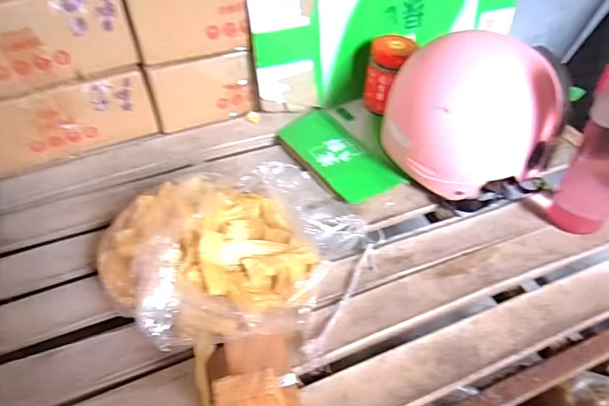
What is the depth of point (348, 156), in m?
0.628
